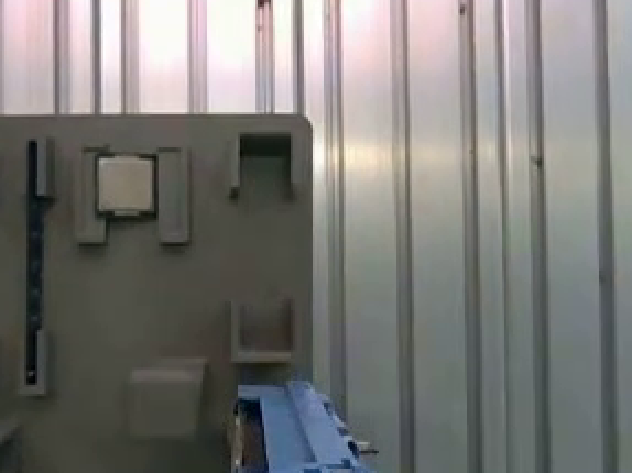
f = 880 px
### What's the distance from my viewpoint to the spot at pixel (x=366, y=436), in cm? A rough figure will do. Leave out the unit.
51

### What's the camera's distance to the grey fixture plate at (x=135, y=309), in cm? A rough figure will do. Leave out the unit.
49

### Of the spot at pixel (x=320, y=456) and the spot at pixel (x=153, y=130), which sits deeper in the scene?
spot at pixel (x=153, y=130)

